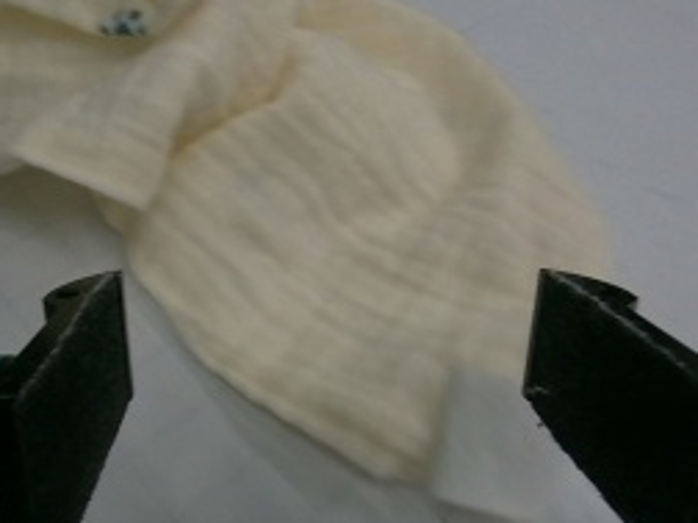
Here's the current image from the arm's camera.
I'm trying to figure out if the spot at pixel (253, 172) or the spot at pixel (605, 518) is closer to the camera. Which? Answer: the spot at pixel (605, 518)
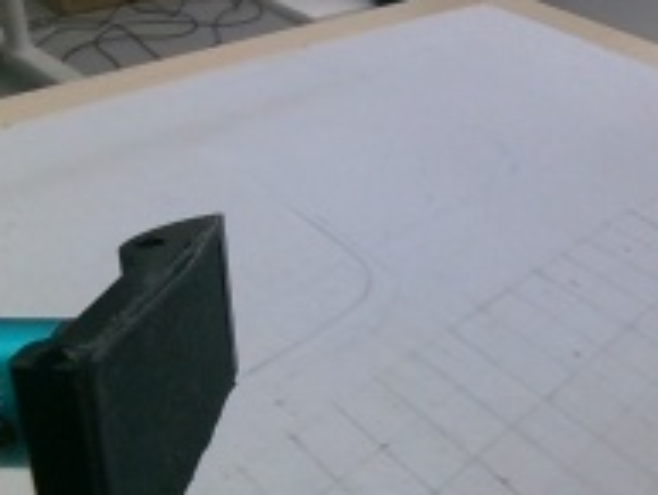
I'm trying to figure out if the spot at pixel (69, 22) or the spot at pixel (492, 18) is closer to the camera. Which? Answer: the spot at pixel (492, 18)
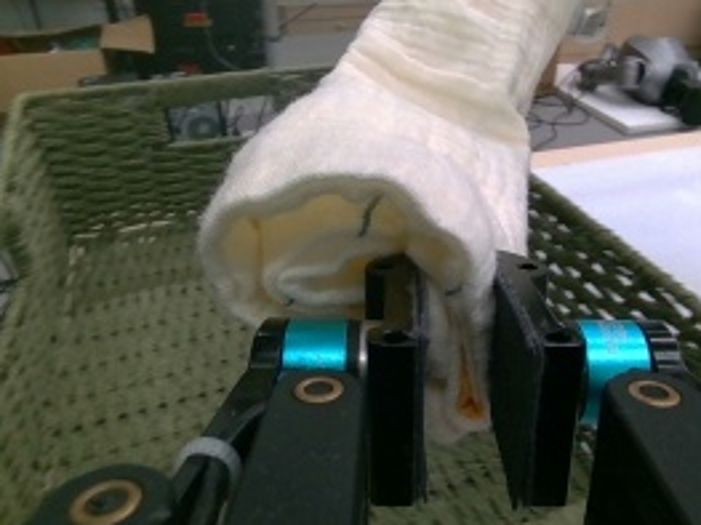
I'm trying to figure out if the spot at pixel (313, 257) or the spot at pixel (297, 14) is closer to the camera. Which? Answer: the spot at pixel (313, 257)
